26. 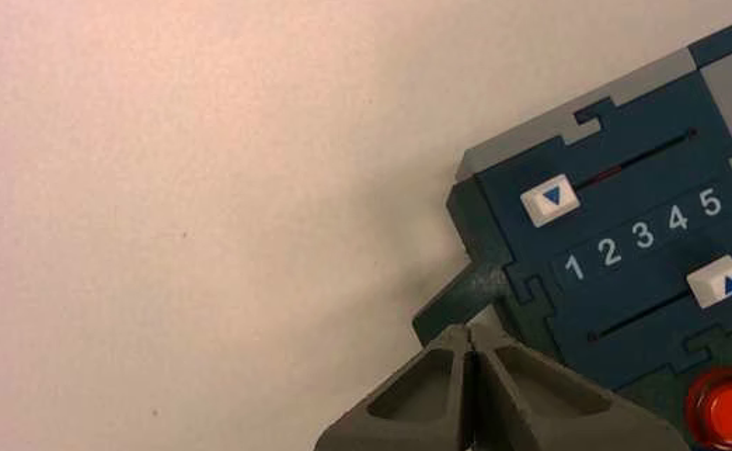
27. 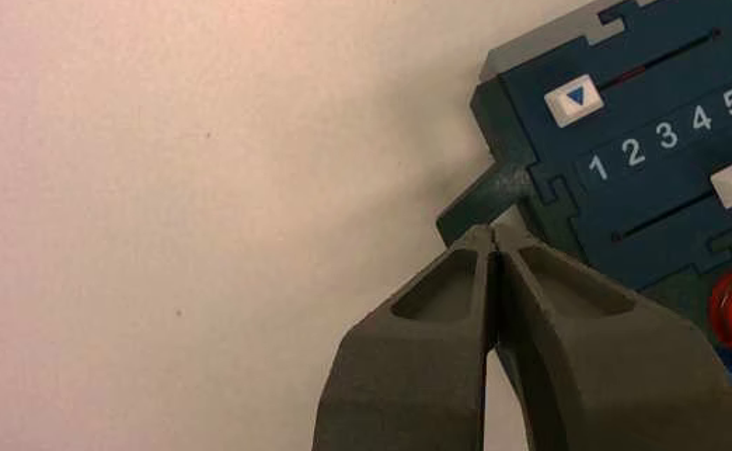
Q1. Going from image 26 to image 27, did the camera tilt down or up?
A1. Down

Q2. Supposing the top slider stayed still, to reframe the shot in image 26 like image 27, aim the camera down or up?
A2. Down

